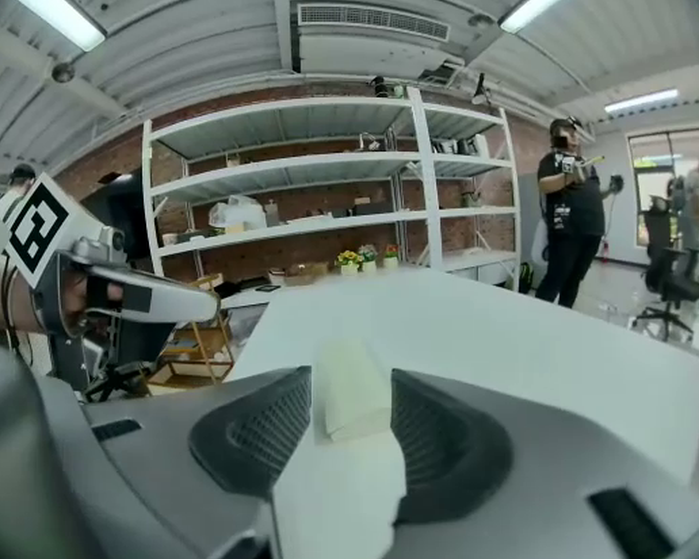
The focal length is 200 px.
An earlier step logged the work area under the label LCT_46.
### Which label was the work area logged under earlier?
The work area was logged under the label LCT_46.

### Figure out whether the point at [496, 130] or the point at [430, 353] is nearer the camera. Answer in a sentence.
That would be the point at [430, 353].

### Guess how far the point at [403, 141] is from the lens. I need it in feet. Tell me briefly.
Roughly 5.9 feet from the viewpoint.

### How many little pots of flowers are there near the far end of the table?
Three

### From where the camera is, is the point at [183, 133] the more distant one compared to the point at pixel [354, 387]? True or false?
true

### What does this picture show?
It shows a gripper's view of a pale object over a white table in a workshop-like room with metal shelves and a brick wall.

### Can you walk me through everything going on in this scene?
Two dark gripper fingers are at the bottom, with a pale, blurry block-like object between them over a white table. Behind the table is a large white shelving unit against a brick wall, with a few items on its shelves and small potted flowers in front of it. A person in dark clothes stands on the right, and another gripper-like device with a black and white marker is on the left.

